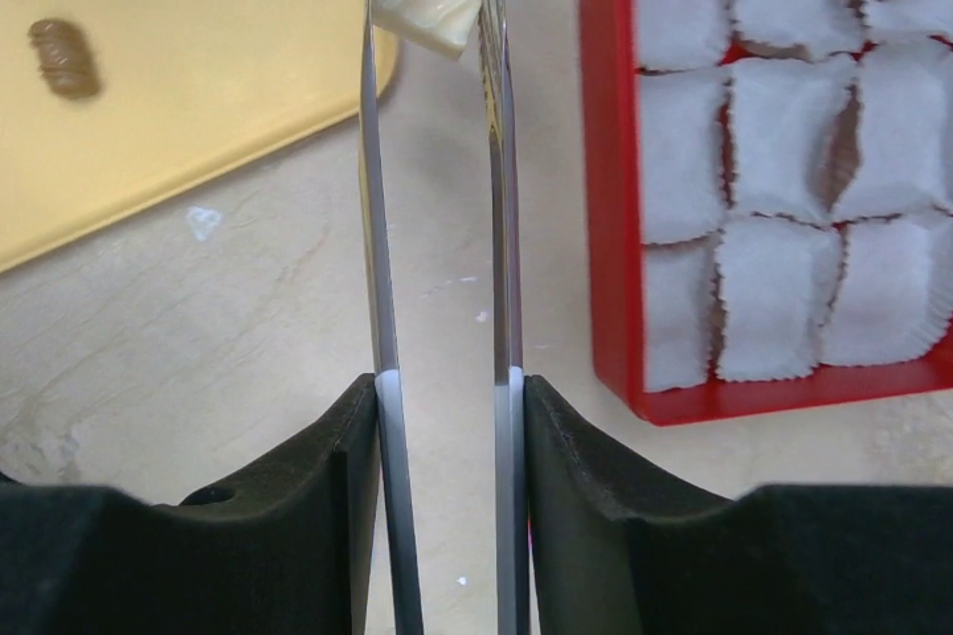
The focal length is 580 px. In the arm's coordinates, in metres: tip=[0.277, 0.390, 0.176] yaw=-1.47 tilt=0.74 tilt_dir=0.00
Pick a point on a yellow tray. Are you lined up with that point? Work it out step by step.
Yellow tray: pixel (21, 166)
Where the gripper would land if it went straight down: (426, 305)
Offset right in the image ≈ -0.195 m
Offset up in the image ≈ 0.070 m
Image right, in the arm's axes = (cos(yaw), sin(yaw)) = (cos(-1.47), sin(-1.47)) = (0.101, -0.995)
Image up, in the arm's axes = (-sin(yaw), cos(yaw)) = (0.995, 0.101)
Move = offset right · image right + offset up · image up = -0.195 · (0.101, -0.995) + 0.070 · (0.995, 0.101) = (0.050, 0.201) m
Target = tip + move = (0.277, 0.390) + (0.050, 0.201) = (0.327, 0.591) m
Length of the move = √(0.050² + 0.201²) = 0.207 m
Lined up (within 0.02 m)? 0.207 ≥ 0.02, so no
